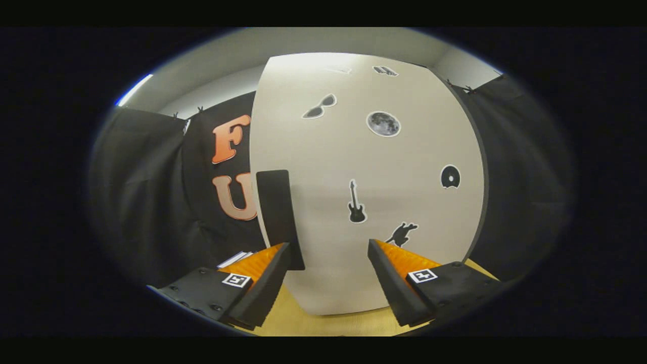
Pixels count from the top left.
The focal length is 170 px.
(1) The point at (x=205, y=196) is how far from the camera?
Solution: approximately 80.4 centimeters
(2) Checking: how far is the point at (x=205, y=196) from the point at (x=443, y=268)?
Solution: approximately 108.8 centimeters
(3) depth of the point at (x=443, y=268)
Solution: approximately 7.2 centimeters
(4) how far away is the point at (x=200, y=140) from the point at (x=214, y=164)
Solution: approximately 25.0 centimeters
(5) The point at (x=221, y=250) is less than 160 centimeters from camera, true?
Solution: yes
